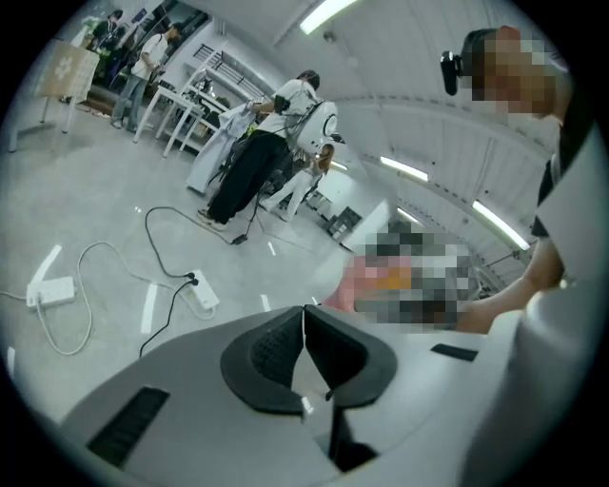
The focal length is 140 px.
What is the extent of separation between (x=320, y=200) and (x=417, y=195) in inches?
141.49

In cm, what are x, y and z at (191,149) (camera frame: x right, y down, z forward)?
(-211.2, -168.8, 204.5)

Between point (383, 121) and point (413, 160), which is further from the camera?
point (413, 160)

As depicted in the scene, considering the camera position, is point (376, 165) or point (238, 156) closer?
point (238, 156)

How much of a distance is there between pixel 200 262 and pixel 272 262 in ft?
2.198

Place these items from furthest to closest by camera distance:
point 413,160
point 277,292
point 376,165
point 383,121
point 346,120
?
point 376,165, point 346,120, point 413,160, point 383,121, point 277,292

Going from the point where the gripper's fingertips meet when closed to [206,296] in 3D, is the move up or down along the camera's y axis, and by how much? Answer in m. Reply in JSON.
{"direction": "down", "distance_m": 0.229}

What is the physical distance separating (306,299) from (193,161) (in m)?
2.707

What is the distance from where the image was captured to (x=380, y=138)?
2816mm

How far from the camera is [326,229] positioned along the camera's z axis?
546.1 centimetres

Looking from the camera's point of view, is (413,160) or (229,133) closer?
(229,133)

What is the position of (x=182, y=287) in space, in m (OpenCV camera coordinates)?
(-0.593, 0.239, 0.560)

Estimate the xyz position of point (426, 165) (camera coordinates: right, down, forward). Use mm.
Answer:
(2645, -1595, 2328)

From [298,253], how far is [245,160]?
1.323 m

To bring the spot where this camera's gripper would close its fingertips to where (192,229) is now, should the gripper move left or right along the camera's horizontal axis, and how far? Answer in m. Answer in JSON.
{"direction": "left", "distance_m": 0.820}

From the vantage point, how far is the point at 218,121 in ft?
6.272

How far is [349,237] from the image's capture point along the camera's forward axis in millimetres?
5249

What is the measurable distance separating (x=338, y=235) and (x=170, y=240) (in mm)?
4958

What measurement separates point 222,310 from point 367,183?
5.955m

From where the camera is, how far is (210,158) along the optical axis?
1.157 meters

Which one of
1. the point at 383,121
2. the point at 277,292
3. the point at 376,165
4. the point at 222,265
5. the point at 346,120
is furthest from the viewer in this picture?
the point at 376,165

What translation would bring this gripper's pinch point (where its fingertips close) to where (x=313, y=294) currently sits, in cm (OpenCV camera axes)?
(8.8, 49.2, 124.5)

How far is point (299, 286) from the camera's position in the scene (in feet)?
4.271

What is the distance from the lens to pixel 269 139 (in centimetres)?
90.5

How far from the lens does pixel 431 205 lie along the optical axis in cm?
337.9

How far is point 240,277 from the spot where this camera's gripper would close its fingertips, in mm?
928

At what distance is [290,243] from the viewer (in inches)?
79.25
